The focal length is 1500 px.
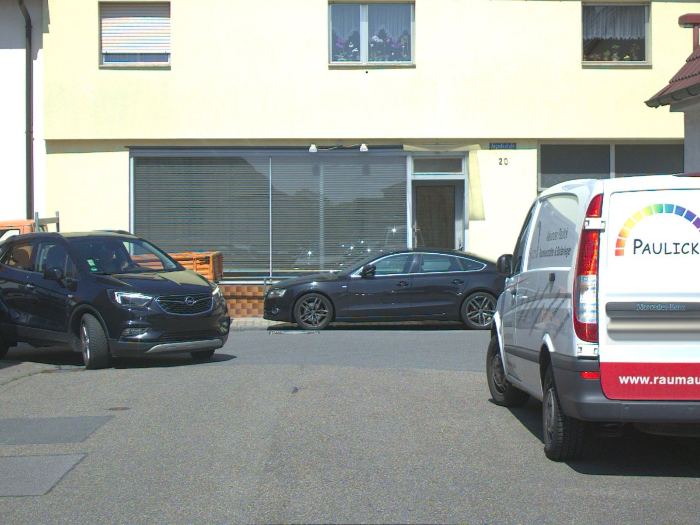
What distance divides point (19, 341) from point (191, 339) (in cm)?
301

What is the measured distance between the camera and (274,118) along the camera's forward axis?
2778cm

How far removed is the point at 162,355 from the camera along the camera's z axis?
1748 cm

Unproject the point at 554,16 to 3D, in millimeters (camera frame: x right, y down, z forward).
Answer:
(3796, -4541, 27812)

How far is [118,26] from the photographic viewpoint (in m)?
27.9

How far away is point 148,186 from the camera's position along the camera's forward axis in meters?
28.1

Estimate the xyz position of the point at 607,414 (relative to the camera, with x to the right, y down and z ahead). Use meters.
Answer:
(1.56, 0.91, 9.05)

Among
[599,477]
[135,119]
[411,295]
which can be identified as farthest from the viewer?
[135,119]

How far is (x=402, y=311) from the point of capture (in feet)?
82.2

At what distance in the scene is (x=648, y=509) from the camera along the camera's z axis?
8432mm

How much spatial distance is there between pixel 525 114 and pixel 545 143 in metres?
0.66

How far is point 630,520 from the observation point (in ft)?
26.5

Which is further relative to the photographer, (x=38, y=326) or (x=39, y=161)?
(x=39, y=161)

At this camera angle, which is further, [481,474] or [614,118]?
[614,118]

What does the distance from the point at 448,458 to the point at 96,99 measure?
18.9m

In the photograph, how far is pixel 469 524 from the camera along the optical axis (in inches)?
310

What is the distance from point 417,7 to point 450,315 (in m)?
6.54

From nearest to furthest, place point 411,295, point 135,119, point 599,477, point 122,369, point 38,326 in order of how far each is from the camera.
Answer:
point 599,477, point 122,369, point 38,326, point 411,295, point 135,119

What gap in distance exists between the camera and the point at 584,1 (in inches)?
1095

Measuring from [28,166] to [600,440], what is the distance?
19976mm

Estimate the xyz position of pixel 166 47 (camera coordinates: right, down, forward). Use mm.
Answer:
(-3418, -3983, 27961)

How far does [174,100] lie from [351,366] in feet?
37.4

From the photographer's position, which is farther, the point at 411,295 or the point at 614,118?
the point at 614,118
